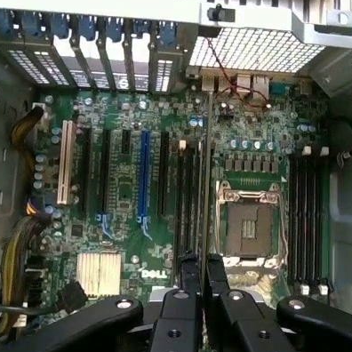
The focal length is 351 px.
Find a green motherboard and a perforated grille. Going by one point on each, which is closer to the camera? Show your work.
Green motherboard: at (121, 173), depth ~ 37.3 cm
Perforated grille: at (257, 48), depth ~ 30.1 cm
Compare the depths: 30.1 < 37.3
Closer: perforated grille
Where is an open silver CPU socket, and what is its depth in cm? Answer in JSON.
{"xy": [250, 219], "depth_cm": 37.7}
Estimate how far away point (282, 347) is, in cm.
8.0
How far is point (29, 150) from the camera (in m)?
0.354
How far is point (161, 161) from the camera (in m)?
0.372
